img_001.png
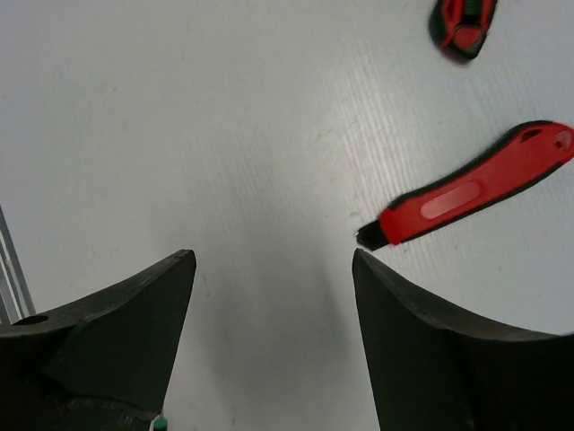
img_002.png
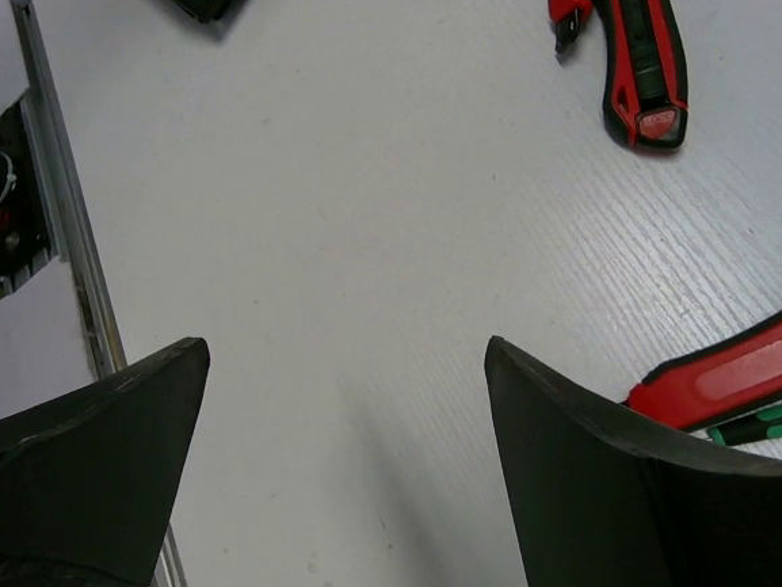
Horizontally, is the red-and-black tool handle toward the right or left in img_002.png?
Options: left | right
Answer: right
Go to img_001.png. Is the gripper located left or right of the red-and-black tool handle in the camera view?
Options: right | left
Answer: left
